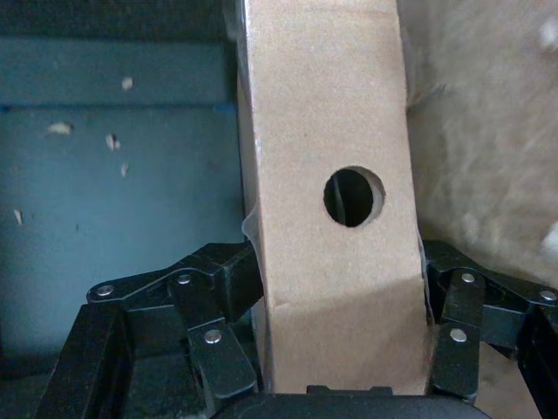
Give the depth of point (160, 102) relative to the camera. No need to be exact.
around 27 cm
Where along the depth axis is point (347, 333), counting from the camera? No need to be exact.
around 12 cm
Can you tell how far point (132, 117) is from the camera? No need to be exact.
around 27 cm
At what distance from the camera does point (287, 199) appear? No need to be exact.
around 11 cm
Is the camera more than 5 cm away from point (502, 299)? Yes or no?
yes
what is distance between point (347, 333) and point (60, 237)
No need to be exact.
around 23 cm
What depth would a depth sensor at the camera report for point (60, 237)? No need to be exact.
around 27 cm
